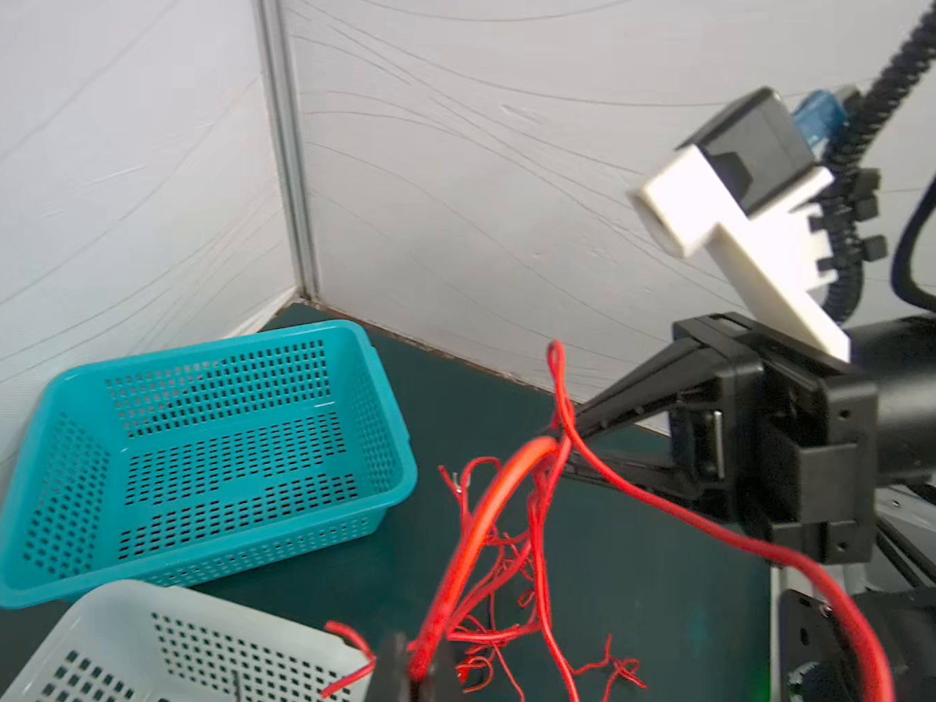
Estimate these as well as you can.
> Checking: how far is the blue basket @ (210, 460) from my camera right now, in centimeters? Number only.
56.6
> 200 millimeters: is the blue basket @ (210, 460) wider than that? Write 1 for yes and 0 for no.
1
